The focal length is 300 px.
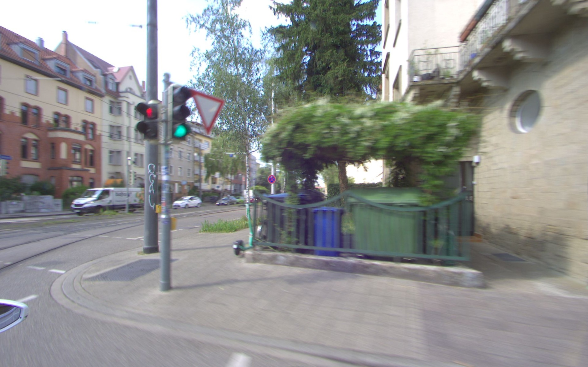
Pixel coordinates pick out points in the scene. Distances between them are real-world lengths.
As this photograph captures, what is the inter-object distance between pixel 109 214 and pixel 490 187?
23.5m

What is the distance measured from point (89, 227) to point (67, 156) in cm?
2638

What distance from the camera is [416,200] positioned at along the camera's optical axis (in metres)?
5.12

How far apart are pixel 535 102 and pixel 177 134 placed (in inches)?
316

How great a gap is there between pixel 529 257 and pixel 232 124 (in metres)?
12.6

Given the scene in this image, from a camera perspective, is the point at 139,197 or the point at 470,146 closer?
the point at 470,146

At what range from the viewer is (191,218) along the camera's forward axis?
19.3m

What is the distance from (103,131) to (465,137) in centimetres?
4655

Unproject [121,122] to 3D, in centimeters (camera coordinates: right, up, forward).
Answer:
(-2469, 911, 4295)

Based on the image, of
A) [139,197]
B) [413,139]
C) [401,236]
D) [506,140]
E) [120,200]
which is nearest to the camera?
[413,139]

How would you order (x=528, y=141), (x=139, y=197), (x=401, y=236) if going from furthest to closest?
(x=139, y=197)
(x=528, y=141)
(x=401, y=236)

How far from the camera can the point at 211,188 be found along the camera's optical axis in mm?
72648

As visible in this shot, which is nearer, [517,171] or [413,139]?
[413,139]

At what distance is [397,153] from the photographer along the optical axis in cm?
522

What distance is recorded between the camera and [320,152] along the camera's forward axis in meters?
5.81

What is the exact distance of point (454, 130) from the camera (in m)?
4.83

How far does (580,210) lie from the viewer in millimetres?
5081

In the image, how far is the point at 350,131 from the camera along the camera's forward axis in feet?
17.5

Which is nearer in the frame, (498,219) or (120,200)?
(498,219)

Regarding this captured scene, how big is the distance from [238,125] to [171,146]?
1012 centimetres

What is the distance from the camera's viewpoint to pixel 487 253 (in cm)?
728

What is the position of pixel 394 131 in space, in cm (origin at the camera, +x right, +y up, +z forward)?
(169, 93, 509)

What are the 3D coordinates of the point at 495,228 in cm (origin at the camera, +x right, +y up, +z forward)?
(536, -102, 801)
